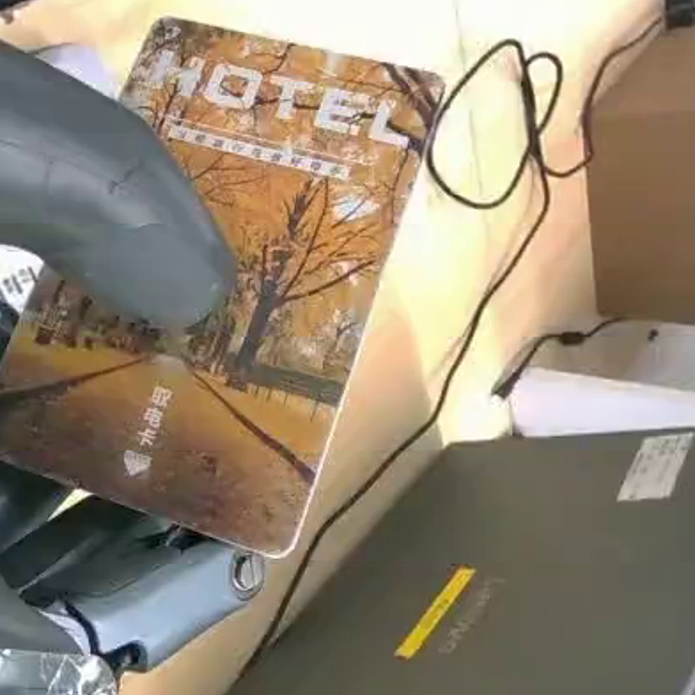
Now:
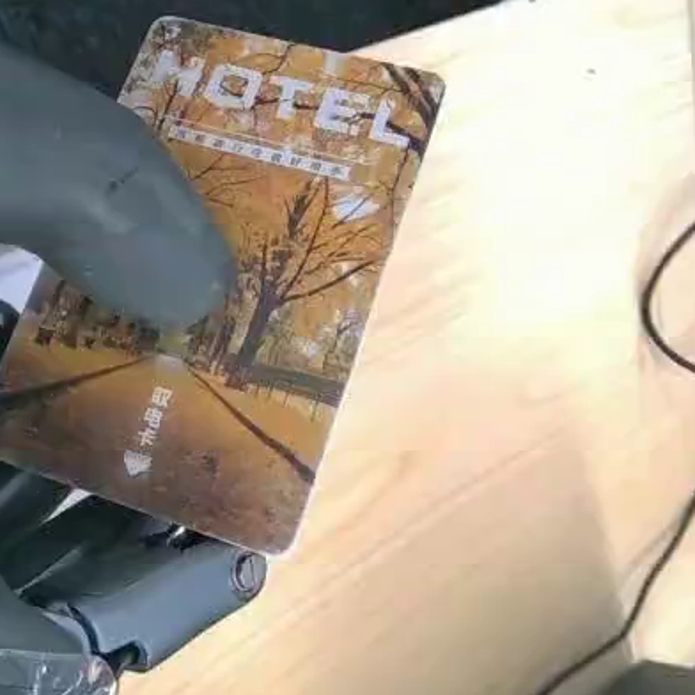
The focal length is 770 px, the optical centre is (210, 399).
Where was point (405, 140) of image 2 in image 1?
moved
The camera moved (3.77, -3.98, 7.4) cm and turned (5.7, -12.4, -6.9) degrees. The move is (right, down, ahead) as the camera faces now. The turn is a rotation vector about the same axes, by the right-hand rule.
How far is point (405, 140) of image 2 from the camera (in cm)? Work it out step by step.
Match in image 1: it moved, so can't triangulate
Estimated depth ~ 12.9 cm
